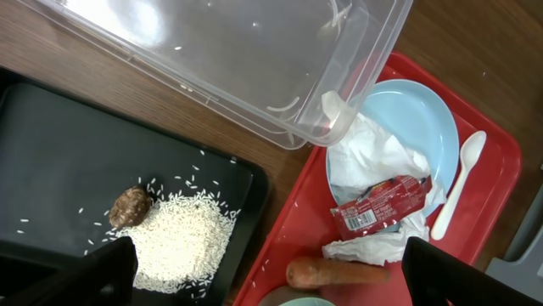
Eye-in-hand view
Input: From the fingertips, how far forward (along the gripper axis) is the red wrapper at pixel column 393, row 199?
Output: Close to 18.3 centimetres.
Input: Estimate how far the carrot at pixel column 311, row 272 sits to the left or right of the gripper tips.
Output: 4.5 centimetres right, more or less.
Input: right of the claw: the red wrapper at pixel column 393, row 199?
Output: yes
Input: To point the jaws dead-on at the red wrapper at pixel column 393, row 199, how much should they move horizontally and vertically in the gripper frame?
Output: You'd move 13.6 centimetres right and 10.8 centimetres down.
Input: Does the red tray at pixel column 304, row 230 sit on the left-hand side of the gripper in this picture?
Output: no
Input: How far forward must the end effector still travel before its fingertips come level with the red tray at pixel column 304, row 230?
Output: Still 19.0 centimetres.
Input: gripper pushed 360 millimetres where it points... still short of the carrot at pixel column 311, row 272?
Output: no
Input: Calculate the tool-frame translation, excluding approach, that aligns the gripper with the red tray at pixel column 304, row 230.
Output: You'd move 4.0 centimetres right and 16.0 centimetres down.
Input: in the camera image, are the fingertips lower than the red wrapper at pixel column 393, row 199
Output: Yes.
